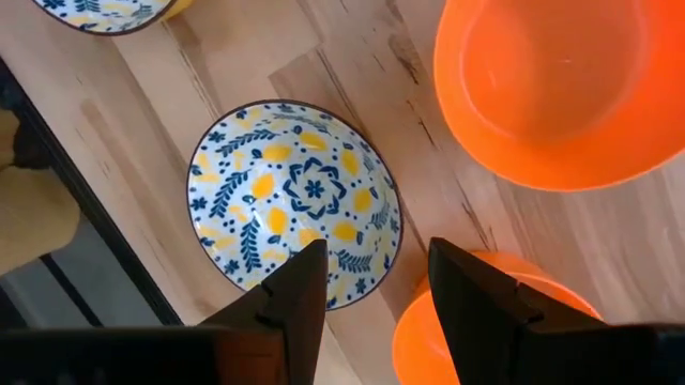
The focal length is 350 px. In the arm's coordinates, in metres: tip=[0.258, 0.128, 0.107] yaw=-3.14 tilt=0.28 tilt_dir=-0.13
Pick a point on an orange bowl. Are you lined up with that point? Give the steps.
Orange bowl: at (560, 74)
Spot straight below the gripper: (419, 165)
Gap right in the image ≈ 0.070 m
Gap up in the image ≈ 0.056 m
Image right, in the arm's axes = (cos(yaw), sin(yaw)) = (cos(-3.14), sin(-3.14)) = (-1.000, -0.002)
Image up, in the arm's axes = (-sin(yaw), cos(yaw)) = (0.002, -1.000)
Move = gap right × image right + gap up × image up = 0.070 × (-1.000, -0.002) + 0.056 × (0.002, -1.000) = (-0.070, -0.056) m
Goal = tip + move = (0.258, 0.128) + (-0.070, -0.056) = (0.188, 0.072) m
Length of the move = √((-0.070)² + (-0.056)²) = 0.090 m
Lined up (within 0.02 m)? 0.090 ≥ 0.02, so no
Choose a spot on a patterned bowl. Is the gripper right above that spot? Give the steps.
Patterned bowl: at (291, 185)
Spot straight below the gripper: (419, 165)
Gap right in the image ≈ -0.081 m
Gap up in the image ≈ -0.015 m
Image right, in the arm's axes = (cos(yaw), sin(yaw)) = (cos(-3.14), sin(-3.14)) = (-1.000, -0.002)
Image up, in the arm's axes = (-sin(yaw), cos(yaw)) = (0.002, -1.000)
Move = gap right × image right + gap up × image up = -0.081 × (-1.000, -0.002) + (-0.015) × (0.002, -1.000) = (0.081, 0.015) m
Goal = tip + move = (0.258, 0.128) + (0.081, 0.015) = (0.339, 0.143) m
Length of the move = √(0.081² + 0.015²) = 0.082 m
Lined up (within 0.02 m)? 0.082 ≥ 0.02, so no
